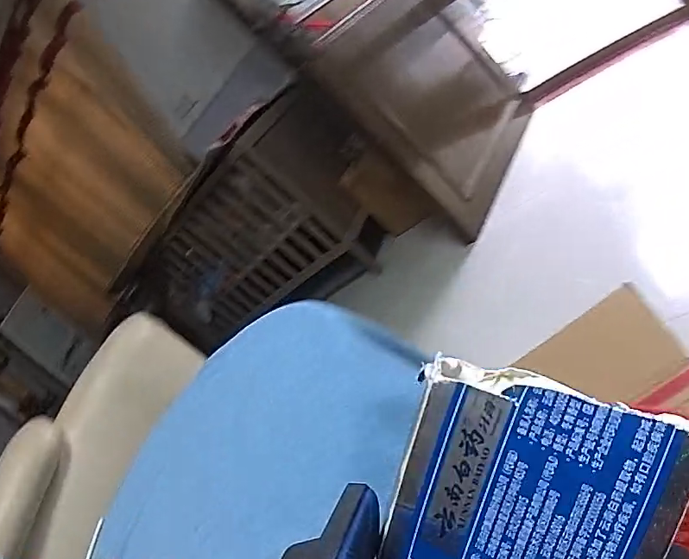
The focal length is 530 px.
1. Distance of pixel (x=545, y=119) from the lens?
Approximately 2.14 m.
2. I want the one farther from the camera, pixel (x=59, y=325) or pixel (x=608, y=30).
Pixel (x=59, y=325).
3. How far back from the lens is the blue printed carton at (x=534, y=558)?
Estimated at 0.08 m.
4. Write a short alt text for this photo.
A tilted indoor view with a torn-topped blue printed carton in front of a rounded light blue surface, and an open wooden door behind.
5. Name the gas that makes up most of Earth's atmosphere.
Nitrogen makes up most of Earth's atmosphere.
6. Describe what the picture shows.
A tilted view of a room shows a blue carton with white Chinese text, a rounded light blue surface, a cream-coloured seat, slatted wooden furniture and an open wooden door letting in bright light.
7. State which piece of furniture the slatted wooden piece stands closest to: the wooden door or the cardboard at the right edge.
The slatted wooden piece stands next to the wooden door.
